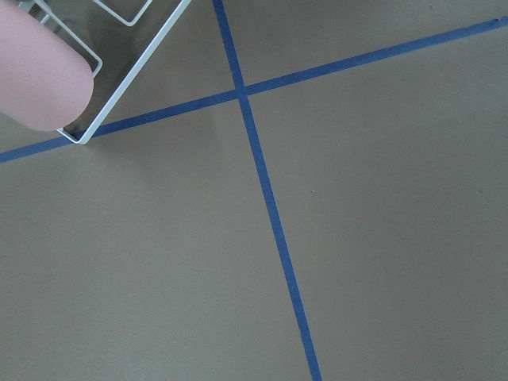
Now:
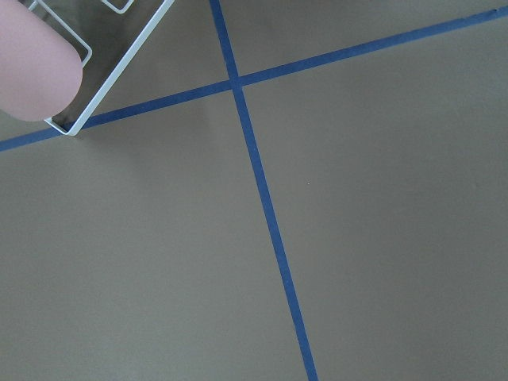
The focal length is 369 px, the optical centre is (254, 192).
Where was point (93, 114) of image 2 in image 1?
[102, 123]
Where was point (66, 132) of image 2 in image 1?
[76, 140]
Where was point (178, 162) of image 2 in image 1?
[186, 170]
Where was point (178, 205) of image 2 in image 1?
[185, 212]
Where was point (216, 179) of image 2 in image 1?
[222, 187]
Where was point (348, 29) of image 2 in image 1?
[352, 39]
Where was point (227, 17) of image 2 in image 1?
[233, 29]
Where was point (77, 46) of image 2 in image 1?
[88, 58]
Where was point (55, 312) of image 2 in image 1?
[64, 316]
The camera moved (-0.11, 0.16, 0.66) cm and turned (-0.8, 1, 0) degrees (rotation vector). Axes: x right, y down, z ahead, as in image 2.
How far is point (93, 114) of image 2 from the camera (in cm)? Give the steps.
Same point in image 1: (102, 123)
Lens distortion: small
With the camera's turn undone = (102, 123) rotated by (0.8, -1, 0) degrees = (94, 117)
Parallax in y = 117 - 114 = 3 px, too small to triangulate
Estimated depth ≈ 36.6 cm
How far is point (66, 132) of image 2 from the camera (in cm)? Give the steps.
Same point in image 1: (76, 140)
Lens distortion: small
With the camera's turn undone = (76, 140) rotated by (0.8, -1, 0) degrees = (68, 134)
Parallax in x = 68 - 66 = 2 px, too small to triangulate
Estimated depth ≈ 36.2 cm
